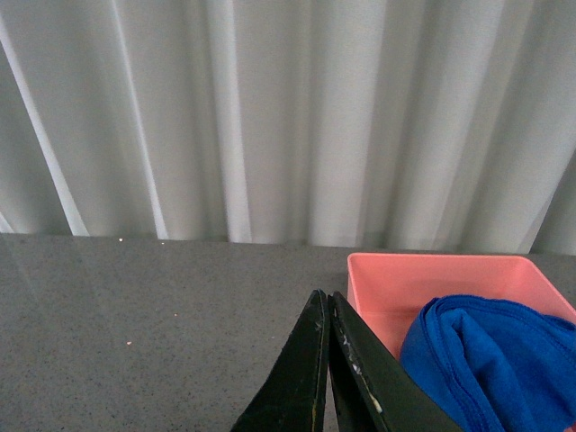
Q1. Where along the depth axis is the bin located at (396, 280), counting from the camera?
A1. 506 millimeters

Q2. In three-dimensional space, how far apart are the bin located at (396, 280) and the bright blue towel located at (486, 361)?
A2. 148 millimeters

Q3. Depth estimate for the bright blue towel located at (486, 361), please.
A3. 396 millimeters

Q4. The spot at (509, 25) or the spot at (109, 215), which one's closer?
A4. the spot at (509, 25)

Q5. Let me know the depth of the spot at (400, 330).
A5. 506 millimeters

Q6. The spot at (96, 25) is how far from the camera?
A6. 510 millimeters

